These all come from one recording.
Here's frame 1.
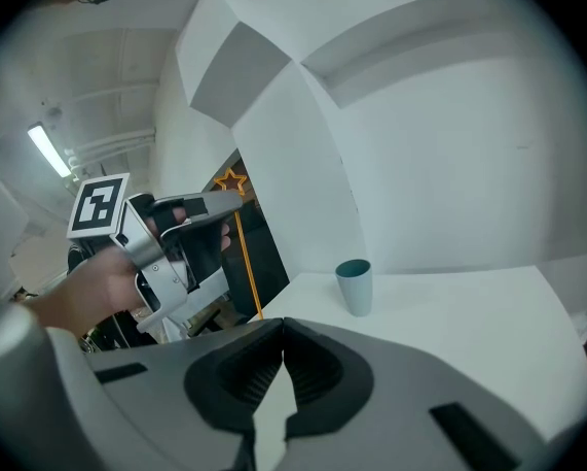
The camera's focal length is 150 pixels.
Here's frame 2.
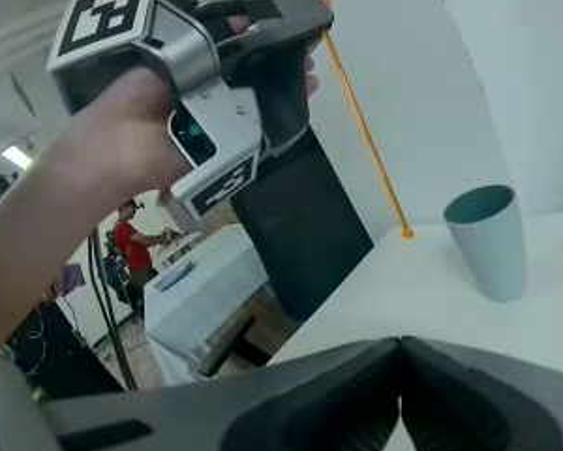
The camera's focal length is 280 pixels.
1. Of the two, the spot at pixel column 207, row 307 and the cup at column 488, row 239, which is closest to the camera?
The cup at column 488, row 239
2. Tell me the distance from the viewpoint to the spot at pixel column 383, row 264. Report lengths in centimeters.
48 cm
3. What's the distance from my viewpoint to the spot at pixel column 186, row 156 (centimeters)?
17 cm
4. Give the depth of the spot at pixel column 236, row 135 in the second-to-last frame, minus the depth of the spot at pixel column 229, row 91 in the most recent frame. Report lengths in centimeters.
43 cm
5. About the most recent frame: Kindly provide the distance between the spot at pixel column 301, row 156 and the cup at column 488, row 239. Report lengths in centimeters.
67 cm
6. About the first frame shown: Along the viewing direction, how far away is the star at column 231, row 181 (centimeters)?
20 cm
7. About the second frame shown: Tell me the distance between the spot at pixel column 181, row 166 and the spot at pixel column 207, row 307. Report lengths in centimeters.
109 cm
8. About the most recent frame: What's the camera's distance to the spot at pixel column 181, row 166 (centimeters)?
17 cm
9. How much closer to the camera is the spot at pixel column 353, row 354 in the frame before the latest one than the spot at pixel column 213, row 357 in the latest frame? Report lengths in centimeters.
78 cm
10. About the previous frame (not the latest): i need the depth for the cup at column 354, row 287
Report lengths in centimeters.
30 cm
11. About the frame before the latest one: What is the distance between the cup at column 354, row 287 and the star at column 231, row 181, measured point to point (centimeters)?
30 cm
